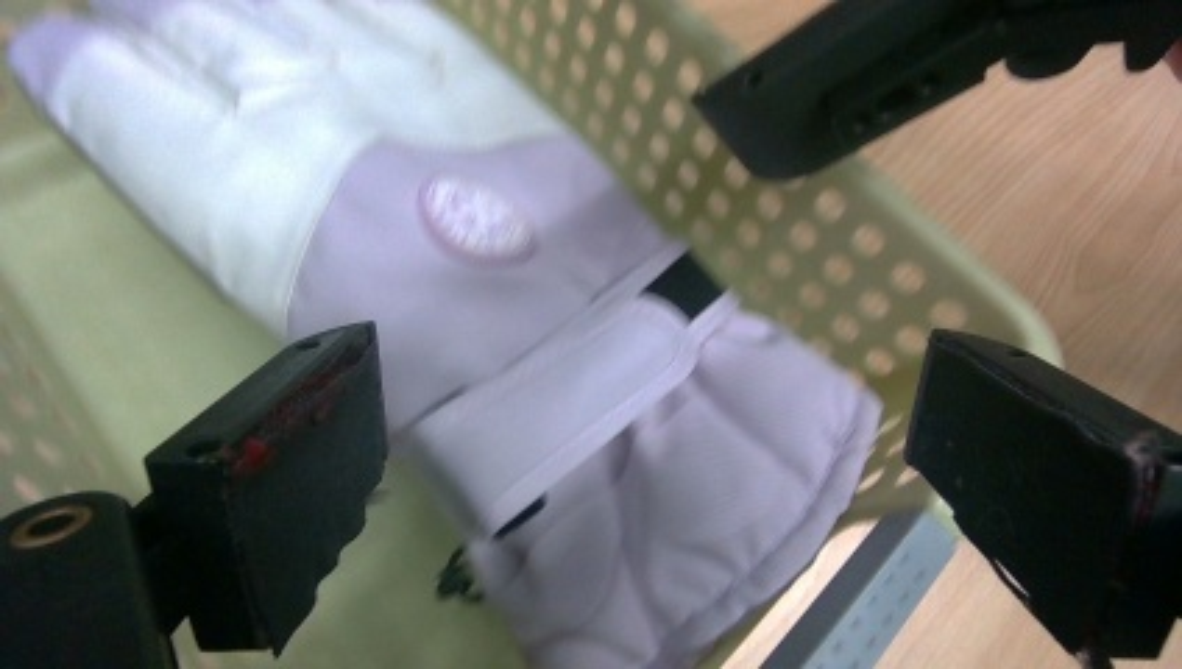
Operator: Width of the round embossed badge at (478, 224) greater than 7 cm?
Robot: No
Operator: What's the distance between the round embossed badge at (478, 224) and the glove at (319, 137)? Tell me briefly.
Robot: ~4.5 cm
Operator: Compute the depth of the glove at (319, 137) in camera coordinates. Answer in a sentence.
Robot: The camera is 14.8 cm from the glove at (319, 137).
